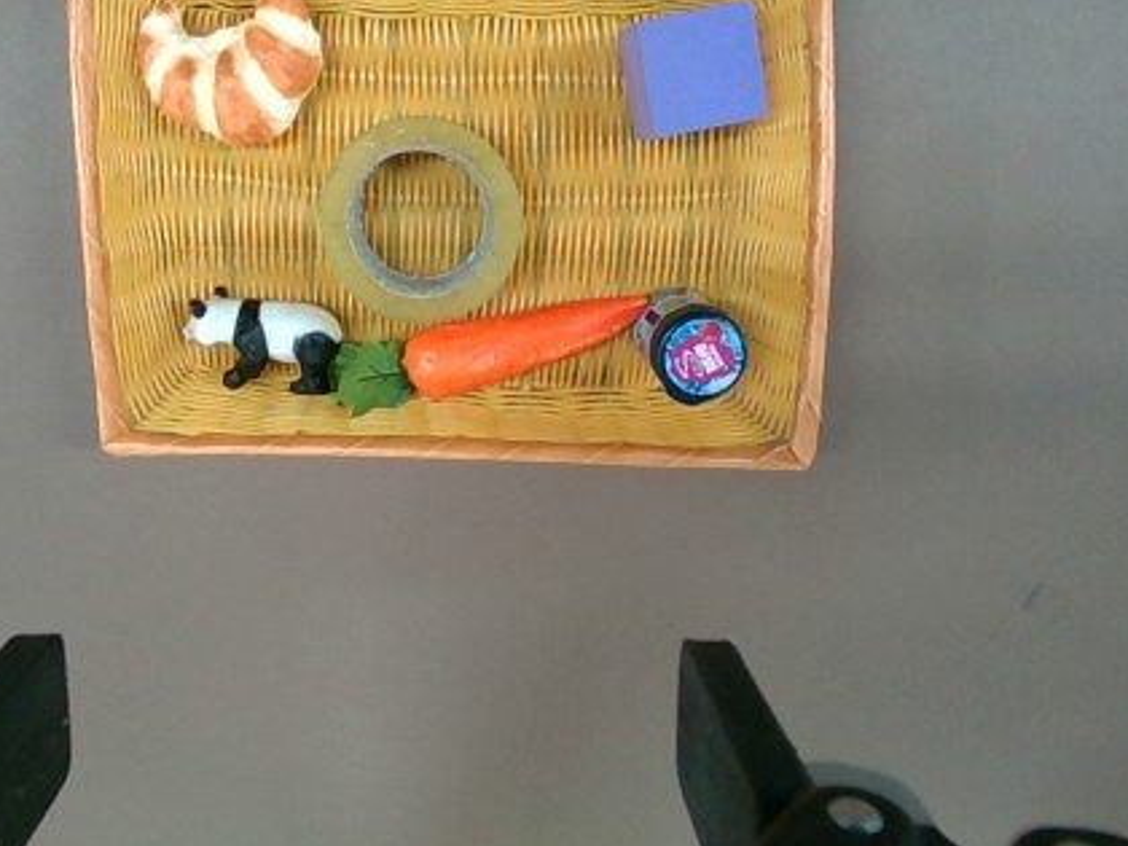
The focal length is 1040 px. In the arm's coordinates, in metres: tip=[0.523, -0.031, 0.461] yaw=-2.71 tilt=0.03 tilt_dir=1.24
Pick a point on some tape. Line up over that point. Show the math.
Tape: at (404, 296)
Where the gripper would land: (439, 332)
Offset right in the picture ~ -0.019 m
Offset up in the picture ~ 0.022 m
Picture right, in the arm's axes = (cos(yaw), sin(yaw)) = (cos(-2.71), sin(-2.71)) = (-0.908, -0.418)
Picture up, in the arm's axes = (-sin(yaw), cos(yaw)) = (0.418, -0.908)
Move = offset right * picture right + offset up * picture up = -0.019 * (-0.908, -0.418) + 0.022 * (0.418, -0.908) = (0.026, -0.012) m
New position = tip + move = (0.523, -0.031) + (0.026, -0.012) = (0.549, -0.043) m
Distance to move = sqrt(0.026**2 + (-0.012)**2) = 0.029 m
Lined up before the move (within 0.02 m)? 0.029 >= 0.02, so no
